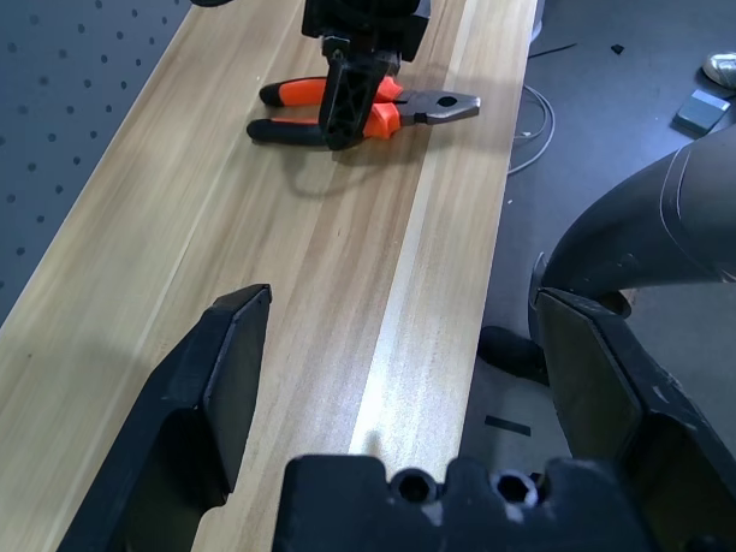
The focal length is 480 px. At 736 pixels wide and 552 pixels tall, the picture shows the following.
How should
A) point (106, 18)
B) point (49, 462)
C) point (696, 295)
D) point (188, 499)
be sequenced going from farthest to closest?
point (696, 295), point (106, 18), point (49, 462), point (188, 499)

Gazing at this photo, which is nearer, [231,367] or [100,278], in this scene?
[231,367]

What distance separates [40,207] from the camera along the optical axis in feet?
0.999

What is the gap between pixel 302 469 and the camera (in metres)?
0.064

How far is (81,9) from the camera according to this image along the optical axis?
0.310 m

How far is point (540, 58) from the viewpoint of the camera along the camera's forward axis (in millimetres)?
1086

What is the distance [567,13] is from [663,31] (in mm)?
216

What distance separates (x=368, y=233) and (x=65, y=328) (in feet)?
0.630

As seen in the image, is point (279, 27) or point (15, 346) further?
point (279, 27)

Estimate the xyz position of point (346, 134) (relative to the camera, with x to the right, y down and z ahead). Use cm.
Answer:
(-1.3, -8.6, 28.8)

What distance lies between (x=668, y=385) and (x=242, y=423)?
0.084m

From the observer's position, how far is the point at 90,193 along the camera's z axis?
330mm

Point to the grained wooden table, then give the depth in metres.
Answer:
(294, 241), 0.292 metres

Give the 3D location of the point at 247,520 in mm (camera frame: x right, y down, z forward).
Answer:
(-58, 117, 226)

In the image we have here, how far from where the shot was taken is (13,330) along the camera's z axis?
291mm

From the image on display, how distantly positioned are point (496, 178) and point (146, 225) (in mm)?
227

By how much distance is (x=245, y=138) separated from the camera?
333 mm

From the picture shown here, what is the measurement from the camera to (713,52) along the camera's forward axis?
102.4cm
